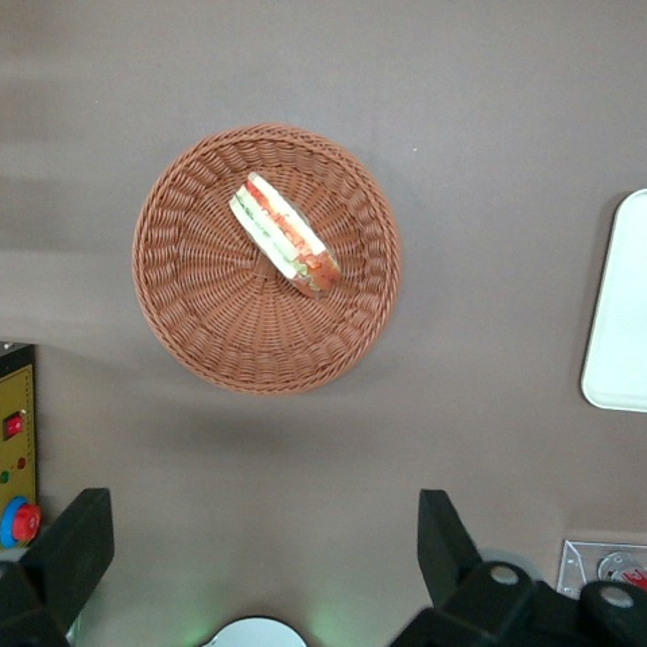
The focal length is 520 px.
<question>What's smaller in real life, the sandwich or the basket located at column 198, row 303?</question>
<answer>the sandwich</answer>
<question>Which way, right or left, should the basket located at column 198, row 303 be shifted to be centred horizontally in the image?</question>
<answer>right</answer>
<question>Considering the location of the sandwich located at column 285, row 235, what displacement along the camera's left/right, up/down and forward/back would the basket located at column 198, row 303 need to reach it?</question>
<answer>10.7cm to the right, then 6.2cm up, then 10.9cm back</answer>
